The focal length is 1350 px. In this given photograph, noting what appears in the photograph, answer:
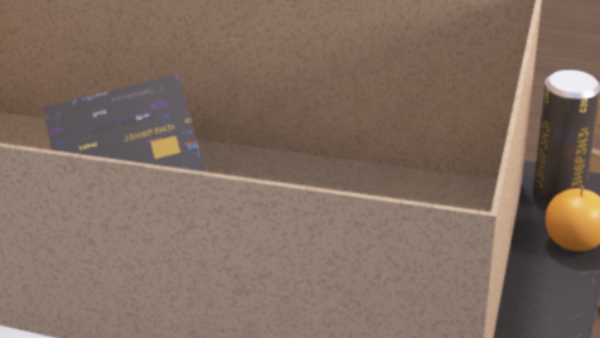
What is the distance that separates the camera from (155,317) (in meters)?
1.080

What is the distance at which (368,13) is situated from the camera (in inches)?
52.70

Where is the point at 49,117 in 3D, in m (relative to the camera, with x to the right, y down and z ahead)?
(-0.243, -0.050, 1.311)

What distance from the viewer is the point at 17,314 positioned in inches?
43.88

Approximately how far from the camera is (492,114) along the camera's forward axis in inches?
53.72

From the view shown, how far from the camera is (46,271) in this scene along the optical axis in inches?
42.64

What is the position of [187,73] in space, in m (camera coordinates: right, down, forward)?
(-0.119, -0.101, 1.425)

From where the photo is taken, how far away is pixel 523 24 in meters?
1.306

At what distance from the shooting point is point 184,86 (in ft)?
4.704

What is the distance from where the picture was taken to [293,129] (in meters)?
1.430

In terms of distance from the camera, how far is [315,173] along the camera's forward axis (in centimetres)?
140.9
